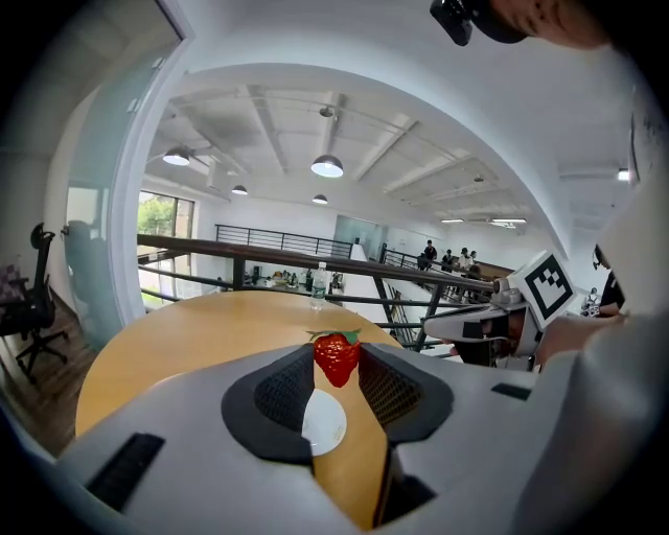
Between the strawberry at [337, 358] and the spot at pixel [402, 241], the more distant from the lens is the spot at pixel [402, 241].
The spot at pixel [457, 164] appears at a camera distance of 2.72 m.
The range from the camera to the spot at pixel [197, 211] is 4.18 m.
